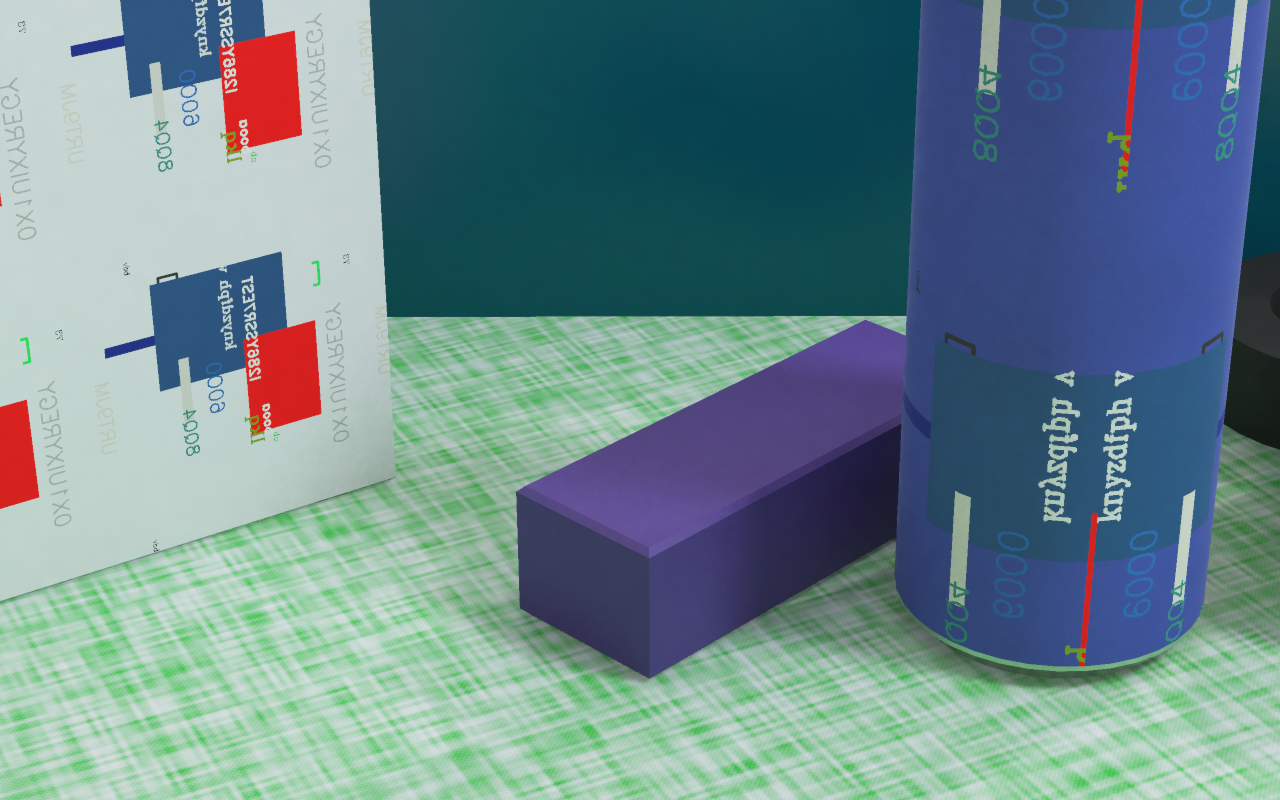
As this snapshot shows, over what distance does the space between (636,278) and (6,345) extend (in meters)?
0.16

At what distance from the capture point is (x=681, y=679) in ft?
1.44

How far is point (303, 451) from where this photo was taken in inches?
19.04

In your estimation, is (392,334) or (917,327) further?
(392,334)

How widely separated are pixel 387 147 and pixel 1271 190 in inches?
7.26

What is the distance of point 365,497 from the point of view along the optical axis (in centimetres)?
49.3

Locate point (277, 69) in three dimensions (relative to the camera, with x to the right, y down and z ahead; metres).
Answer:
(-0.062, -0.057, 0.449)

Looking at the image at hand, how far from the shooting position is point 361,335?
0.48 metres

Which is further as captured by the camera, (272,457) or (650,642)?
(272,457)

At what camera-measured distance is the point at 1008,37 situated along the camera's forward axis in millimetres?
387

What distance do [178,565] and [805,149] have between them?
0.525ft

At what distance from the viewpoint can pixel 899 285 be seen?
21.95 inches

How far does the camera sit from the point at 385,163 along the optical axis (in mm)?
545

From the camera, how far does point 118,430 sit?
460 mm

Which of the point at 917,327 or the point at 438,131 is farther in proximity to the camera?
the point at 438,131

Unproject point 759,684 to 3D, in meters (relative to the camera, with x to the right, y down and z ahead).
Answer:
(0.020, 0.047, 0.437)

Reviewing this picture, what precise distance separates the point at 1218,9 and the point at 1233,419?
147mm
